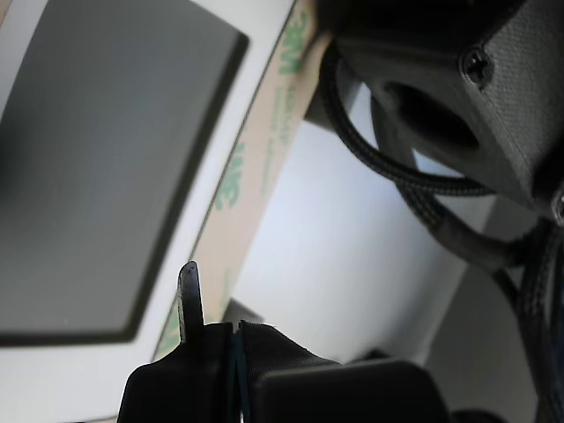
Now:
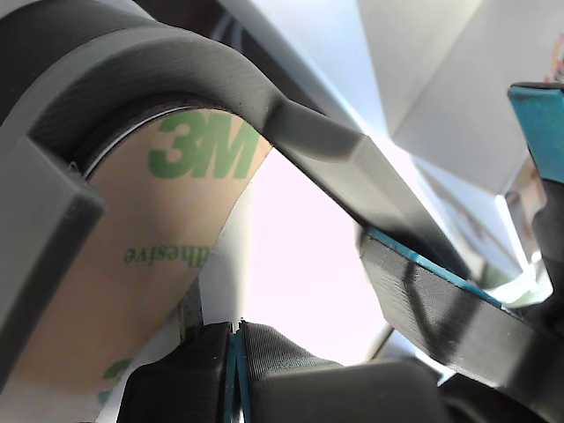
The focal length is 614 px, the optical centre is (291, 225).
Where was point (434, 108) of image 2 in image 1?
out of view
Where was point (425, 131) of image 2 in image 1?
out of view
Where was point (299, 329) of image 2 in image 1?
out of view
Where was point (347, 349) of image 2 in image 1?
out of view
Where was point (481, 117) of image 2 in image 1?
out of view
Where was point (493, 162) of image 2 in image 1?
out of view
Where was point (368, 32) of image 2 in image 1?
out of view
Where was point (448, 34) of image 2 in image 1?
out of view
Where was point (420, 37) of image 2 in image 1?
out of view
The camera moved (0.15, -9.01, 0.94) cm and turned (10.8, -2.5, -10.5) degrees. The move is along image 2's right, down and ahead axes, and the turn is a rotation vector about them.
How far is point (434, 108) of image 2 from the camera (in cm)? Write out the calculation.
Match in image 1: out of view, so can't triangulate
Depth ≈ 33.7 cm
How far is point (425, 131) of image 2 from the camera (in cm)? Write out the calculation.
Match in image 1: out of view, so can't triangulate
Depth ≈ 33.4 cm
